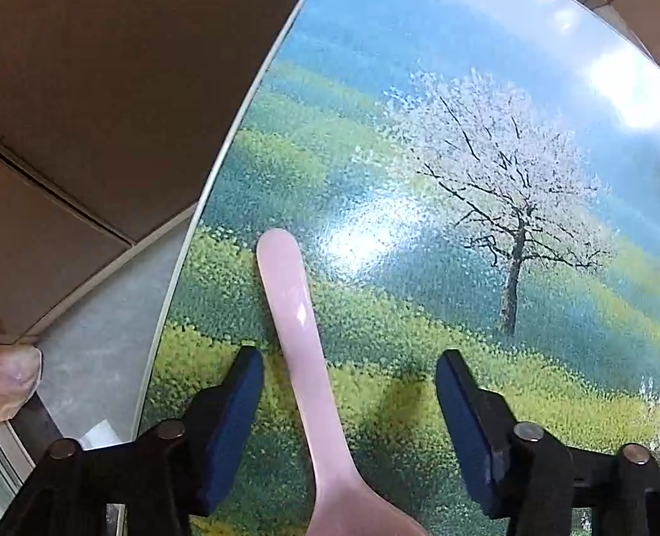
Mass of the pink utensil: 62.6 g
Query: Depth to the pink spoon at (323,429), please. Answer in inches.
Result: 4.6 inches.
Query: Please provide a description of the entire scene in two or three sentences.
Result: A pink utensil with a long handle rests on a glossy surface printed with a landscape of green and yellow fields, a blue sky and a blossoming tree. Two dark gripper fingers extend into view from the bottom of the image, on either side of the handle. Brown panels and a grey area are visible beyond the edge of the surface on the left.
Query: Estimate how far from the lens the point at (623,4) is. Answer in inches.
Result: 28.2 inches.
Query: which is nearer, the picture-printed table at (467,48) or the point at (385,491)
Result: The point at (385,491).
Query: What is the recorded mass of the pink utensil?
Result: 62.6 g
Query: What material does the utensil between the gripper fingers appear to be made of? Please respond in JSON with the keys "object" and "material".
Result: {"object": "utensil", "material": "plastic"}
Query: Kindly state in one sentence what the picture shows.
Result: The picture shows a robotic gripper positioned over a pink spoon-like utensil lying on a shiny surface decorated with a landscape scene.
